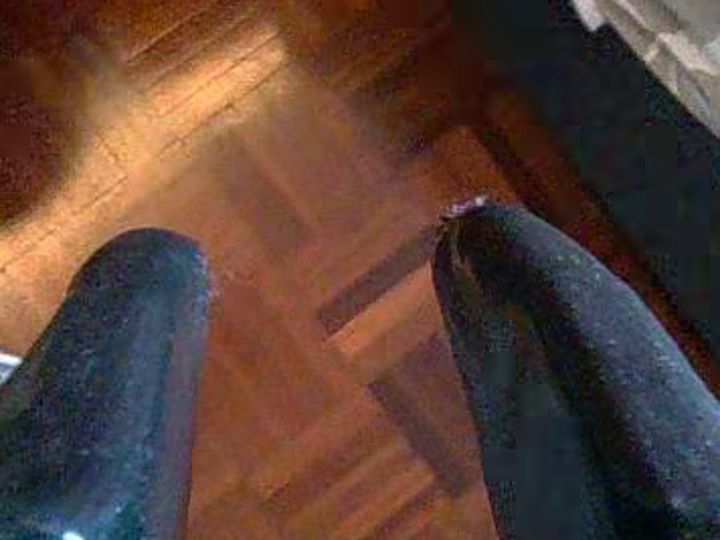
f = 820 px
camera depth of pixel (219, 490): 64.9cm
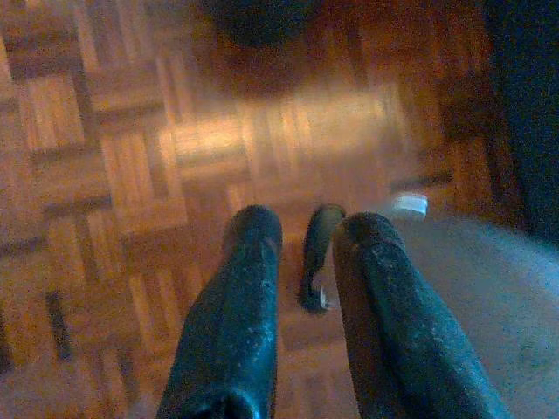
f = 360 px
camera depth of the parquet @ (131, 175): 61.8cm
